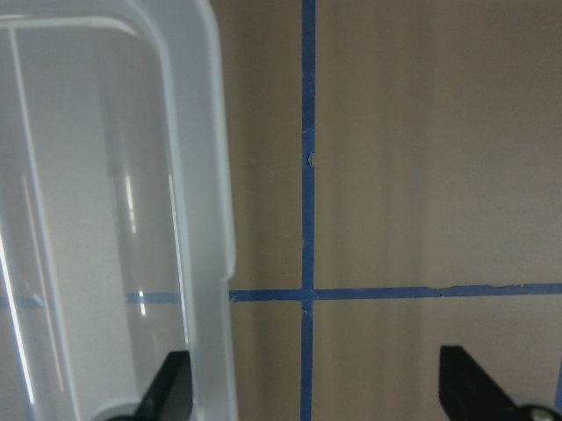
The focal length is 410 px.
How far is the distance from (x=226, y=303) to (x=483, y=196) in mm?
230

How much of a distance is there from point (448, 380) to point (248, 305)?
0.23 m

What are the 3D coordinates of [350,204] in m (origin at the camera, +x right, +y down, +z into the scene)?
(0.053, -0.002, 0.331)

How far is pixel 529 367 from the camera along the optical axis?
0.37 metres

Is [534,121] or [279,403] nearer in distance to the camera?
[534,121]

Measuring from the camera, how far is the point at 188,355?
0.465ft

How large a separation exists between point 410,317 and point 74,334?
289 millimetres

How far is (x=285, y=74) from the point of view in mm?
306

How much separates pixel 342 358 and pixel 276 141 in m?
0.20

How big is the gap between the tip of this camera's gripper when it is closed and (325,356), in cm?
21.4

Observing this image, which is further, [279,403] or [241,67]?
[279,403]

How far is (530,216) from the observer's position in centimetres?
34.0

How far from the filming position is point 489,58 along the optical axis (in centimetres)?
31.0

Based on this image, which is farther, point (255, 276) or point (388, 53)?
point (255, 276)

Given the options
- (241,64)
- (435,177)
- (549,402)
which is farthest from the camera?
(549,402)

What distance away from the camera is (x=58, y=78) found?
29.5 centimetres

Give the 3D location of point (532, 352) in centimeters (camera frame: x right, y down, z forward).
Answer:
(22.5, 13.2, 36.9)

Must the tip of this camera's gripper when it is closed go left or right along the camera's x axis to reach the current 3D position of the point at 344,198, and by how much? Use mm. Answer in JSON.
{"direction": "right", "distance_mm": 37}

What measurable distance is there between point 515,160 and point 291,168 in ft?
0.60

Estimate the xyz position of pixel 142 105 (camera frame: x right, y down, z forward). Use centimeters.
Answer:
(-10.7, -7.6, 30.3)

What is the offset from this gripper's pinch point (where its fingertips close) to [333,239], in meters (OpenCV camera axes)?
(0.028, -0.033, 0.177)

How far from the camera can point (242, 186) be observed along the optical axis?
0.32m

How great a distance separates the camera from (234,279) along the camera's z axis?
0.34m

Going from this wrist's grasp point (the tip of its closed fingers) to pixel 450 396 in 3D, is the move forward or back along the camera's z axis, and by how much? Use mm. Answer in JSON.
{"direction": "back", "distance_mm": 23}

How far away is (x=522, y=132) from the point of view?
1.063ft

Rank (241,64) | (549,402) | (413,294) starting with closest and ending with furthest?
(241,64) → (413,294) → (549,402)

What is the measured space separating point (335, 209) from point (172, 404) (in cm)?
23.0
